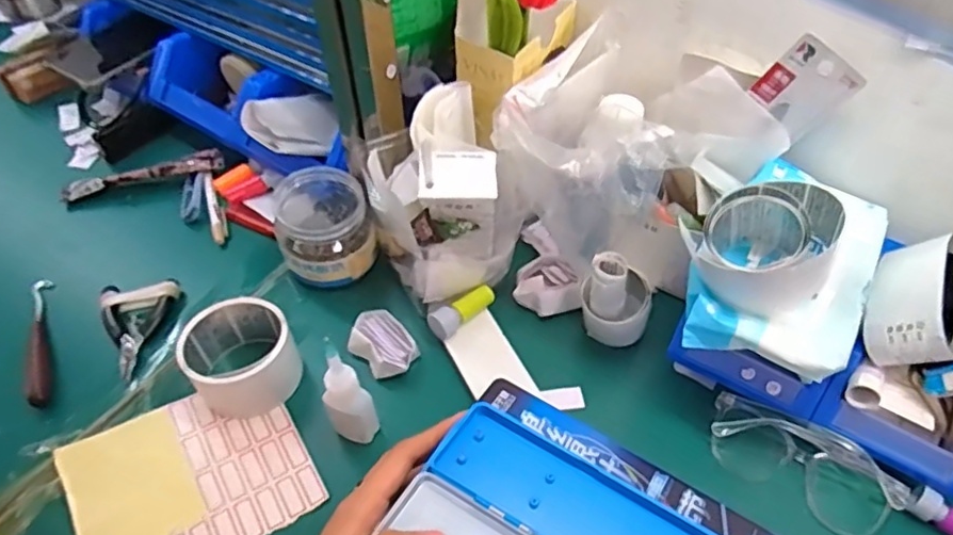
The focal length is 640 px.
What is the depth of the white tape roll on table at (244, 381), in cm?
48.7
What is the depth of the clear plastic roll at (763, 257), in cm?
44.3
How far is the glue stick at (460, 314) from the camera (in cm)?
53.8
